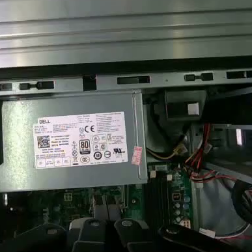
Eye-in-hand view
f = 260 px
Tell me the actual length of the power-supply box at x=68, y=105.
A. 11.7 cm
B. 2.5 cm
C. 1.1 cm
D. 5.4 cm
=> A.
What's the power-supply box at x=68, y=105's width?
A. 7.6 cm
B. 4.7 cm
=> A.
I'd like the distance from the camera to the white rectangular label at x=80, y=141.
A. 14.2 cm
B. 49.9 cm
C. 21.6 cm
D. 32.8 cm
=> C.
